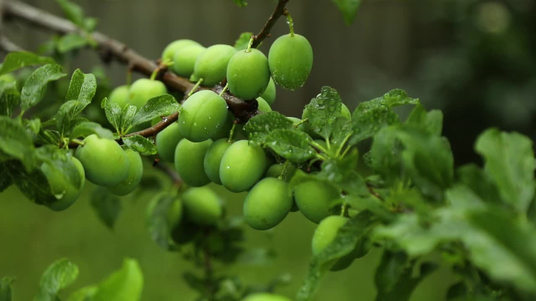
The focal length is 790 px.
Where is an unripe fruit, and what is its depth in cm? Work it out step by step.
Pixel: (290, 61)
Edges: (288, 89), (292, 35)
Size in the image = sqrt((292 - 288)^2 + (89 - 35)^2) = 54 px
Physical size ≈ 3.6 cm
Depth = focal length * physical size / size in the image = 790 * 3.6 / 54 = 52.7 cm
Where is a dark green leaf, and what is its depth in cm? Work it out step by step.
Pixel: (290, 144)
Edges: (266, 136), (315, 154)
Size in the image = sqrt((315 - 266)^2 + (154 - 136)^2) = 52 px
Physical size ≈ 3.2 cm
Depth = focal length * physical size / size in the image = 790 * 3.2 / 52 = 48.6 cm
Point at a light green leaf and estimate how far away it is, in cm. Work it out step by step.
Pixel: (39, 85)
Edges: (20, 106), (57, 64)
Size in the image = sqrt((57 - 20)^2 + (106 - 64)^2) = 56 px
Physical size ≈ 3.5 cm
Depth = focal length * physical size / size in the image = 790 * 3.5 / 56 = 49.4 cm
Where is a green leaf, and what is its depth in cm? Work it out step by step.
Pixel: (324, 111)
Edges: (319, 134), (329, 87)
Size in the image = sqrt((329 - 319)^2 + (134 - 87)^2) = 48 px
Physical size ≈ 3.1 cm
Depth = focal length * physical size / size in the image = 790 * 3.1 / 48 = 51.0 cm
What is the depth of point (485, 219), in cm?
35.3
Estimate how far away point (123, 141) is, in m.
0.515
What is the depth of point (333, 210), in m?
0.501
